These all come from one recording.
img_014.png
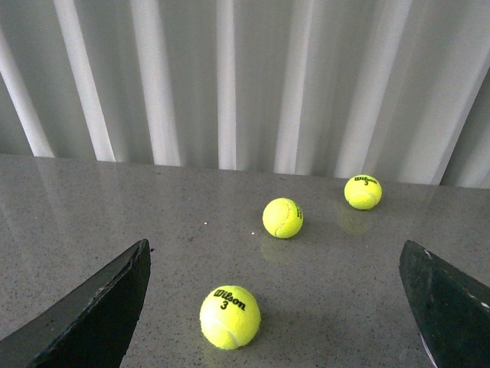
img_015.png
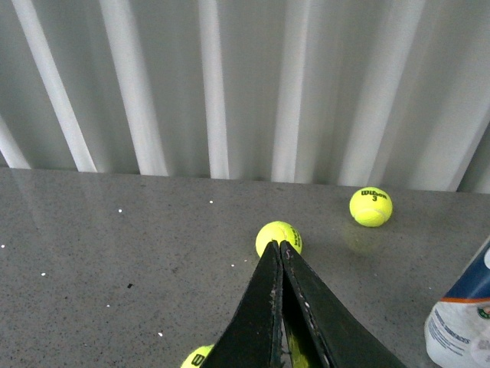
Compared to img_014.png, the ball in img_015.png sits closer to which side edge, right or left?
right

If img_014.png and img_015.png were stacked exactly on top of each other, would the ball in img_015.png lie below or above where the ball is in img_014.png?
above

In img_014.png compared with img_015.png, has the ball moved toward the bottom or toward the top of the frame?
toward the bottom

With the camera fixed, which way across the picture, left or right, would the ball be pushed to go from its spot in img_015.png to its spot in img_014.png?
left

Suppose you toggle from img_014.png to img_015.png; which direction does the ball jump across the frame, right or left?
right

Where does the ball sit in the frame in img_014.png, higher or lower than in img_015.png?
lower

